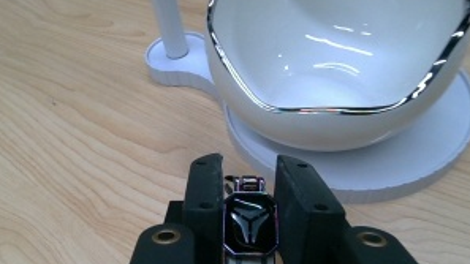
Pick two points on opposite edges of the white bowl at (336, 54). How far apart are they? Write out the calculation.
Physical size ≈ 12.0 cm
Edge pixels: (209, 67), (459, 67)
Size in the image = 459 − 209 = 250 px
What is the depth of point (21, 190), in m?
0.25
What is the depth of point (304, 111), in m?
0.16
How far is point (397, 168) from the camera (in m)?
0.20
